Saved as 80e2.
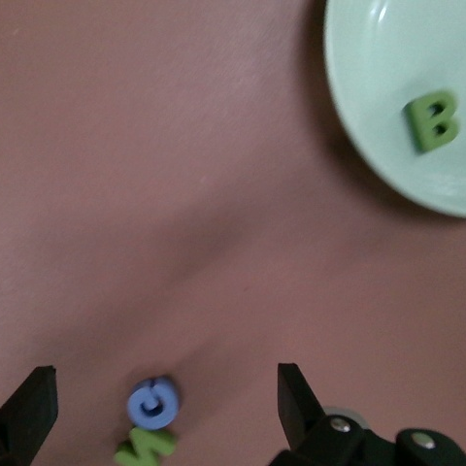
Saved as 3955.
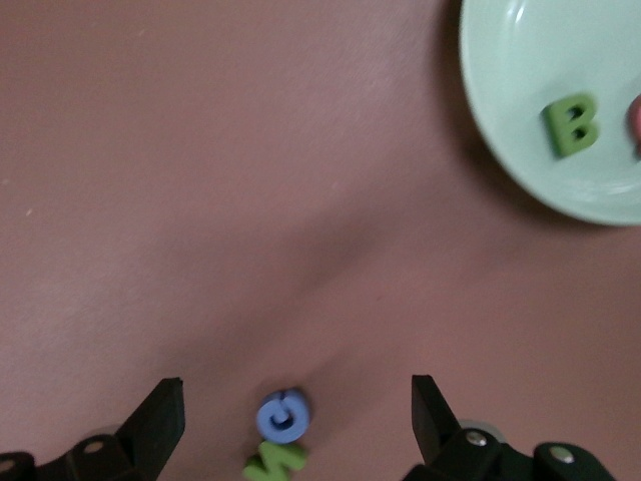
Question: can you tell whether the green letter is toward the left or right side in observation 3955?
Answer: right

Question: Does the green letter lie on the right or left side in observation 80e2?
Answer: right

